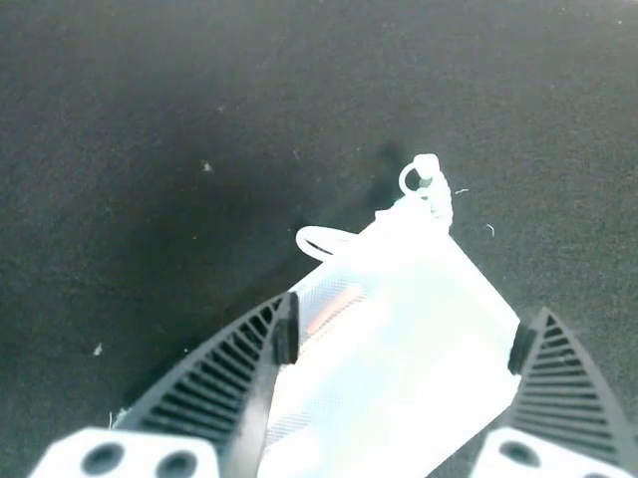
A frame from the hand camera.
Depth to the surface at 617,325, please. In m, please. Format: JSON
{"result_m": 0.277}
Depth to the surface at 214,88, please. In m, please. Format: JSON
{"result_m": 0.367}
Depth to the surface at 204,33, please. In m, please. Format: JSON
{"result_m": 0.386}
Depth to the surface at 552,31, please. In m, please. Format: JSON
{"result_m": 0.346}
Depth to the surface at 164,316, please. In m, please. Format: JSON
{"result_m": 0.310}
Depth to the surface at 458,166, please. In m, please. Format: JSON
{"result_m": 0.321}
